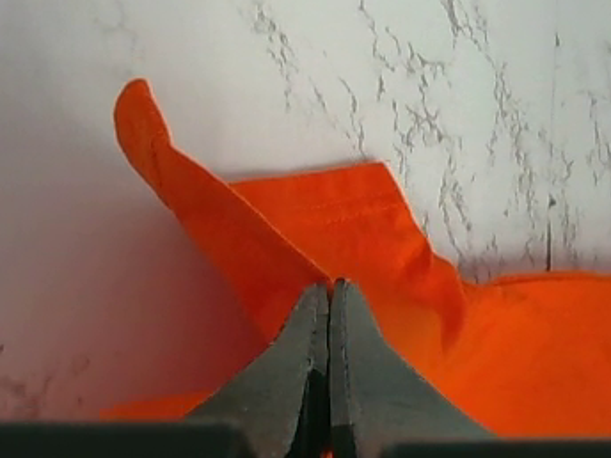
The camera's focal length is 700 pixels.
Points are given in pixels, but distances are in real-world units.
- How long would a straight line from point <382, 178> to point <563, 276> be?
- about 13.8cm
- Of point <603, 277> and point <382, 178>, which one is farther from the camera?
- point <603, 277>
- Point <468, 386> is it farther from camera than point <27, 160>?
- yes
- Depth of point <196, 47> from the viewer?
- about 23.9cm
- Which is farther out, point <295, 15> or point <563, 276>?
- point <563, 276>
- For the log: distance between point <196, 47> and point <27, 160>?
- about 6.8cm
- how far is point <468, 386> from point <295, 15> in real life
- about 18.6cm
